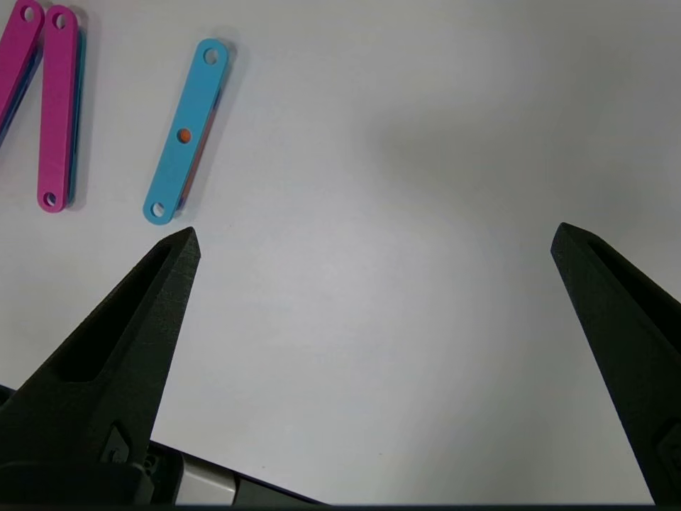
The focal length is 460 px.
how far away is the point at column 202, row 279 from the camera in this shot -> About 31.5 cm from the camera.
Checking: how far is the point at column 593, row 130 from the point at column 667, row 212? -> I get 6.5 cm.
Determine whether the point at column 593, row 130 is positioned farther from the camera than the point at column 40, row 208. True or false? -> False
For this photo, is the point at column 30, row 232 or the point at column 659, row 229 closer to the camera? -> The point at column 659, row 229 is closer to the camera.
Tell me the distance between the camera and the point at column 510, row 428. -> About 30.2 cm from the camera.
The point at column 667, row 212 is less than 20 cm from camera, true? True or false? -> False
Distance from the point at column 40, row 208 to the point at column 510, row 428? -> I get 35.6 cm.
